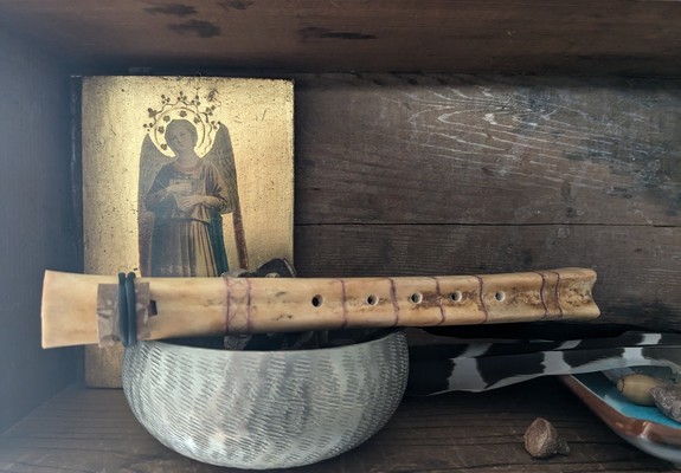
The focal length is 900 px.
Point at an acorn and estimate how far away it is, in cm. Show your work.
Pixel: (638, 388)
Edge pixels: (617, 387), (668, 383)
Size in pixels = sqrt((668 - 617)**2 + (387 - 383)**2) = 51 px
Actual size ~ 2.5 cm
Depth = focal length * actual size / size in pixels = 900 * 2.5 / 51 = 44.1 cm
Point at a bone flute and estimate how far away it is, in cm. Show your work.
Pixel: (312, 302)
Edge pixels: (42, 311), (591, 297)
Size in pixels = sqrt((591 - 42)**2 + (311 - 297)**2) = 549 px
Actual size ~ 24.8 cm
Depth = focal length * actual size / size in pixels = 900 * 24.8 / 549 = 40.7 cm
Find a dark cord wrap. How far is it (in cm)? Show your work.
Pixel: (127, 310)
Edge pixels: (123, 273), (128, 345)
Size in pixels = sqrt((128 - 123)**2 + (345 - 273)**2) = 72 px
Actual size ~ 3.1 cm
Depth = focal length * actual size / size in pixels = 900 * 3.1 / 72 = 38.8 cm
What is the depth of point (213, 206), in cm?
50.3
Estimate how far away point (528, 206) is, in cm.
52.4
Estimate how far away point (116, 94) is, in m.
0.50
